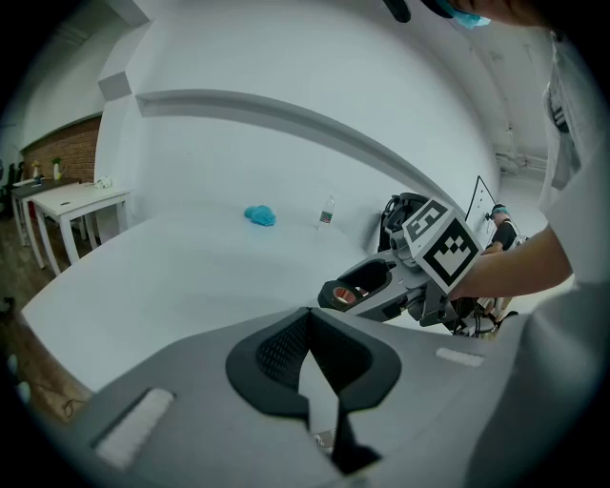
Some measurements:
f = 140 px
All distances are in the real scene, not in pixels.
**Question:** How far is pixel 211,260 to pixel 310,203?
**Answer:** roughly 84.2cm

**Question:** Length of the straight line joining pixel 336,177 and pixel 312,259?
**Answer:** roughly 78.4cm

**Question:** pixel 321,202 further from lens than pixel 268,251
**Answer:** yes

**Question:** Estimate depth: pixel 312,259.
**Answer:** roughly 48.8cm

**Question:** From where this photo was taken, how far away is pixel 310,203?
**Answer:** roughly 104.6cm

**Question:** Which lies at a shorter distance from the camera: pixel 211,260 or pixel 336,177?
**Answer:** pixel 211,260

